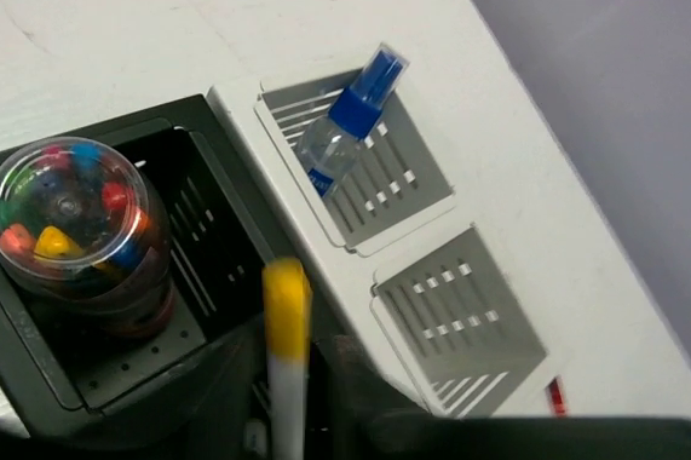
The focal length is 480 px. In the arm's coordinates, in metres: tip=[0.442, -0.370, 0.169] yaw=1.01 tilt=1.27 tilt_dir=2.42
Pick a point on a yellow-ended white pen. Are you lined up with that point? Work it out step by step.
Yellow-ended white pen: pixel (292, 380)
Where the gripper would land if lowered vertically: (181, 397)
Offset right in the picture ≈ -0.007 m (as if seen from straight overhead; perspective puts the point's pixel right of the landing spot)
Offset up in the picture ≈ -0.014 m (as if seen from straight overhead; perspective puts the point's pixel above the landing spot)
Picture right, in the arm's axes = (cos(yaw), sin(yaw)) = (cos(1.01), sin(1.01)) = (0.532, 0.847)
Picture up, in the arm's axes = (-sin(yaw), cos(yaw)) = (-0.847, 0.532)
Move = offset right * picture right + offset up * picture up = -0.007 * (0.532, 0.847) + (-0.014) * (-0.847, 0.532) = (0.008, -0.013) m
Target = tip + move = (0.442, -0.370) + (0.008, -0.013) = (0.450, -0.383) m
Distance to move = sqrt(0.008^2 + (-0.013)^2) = 0.015 m
Lined up (within 0.02 m)? 0.015 < 0.02, so yes
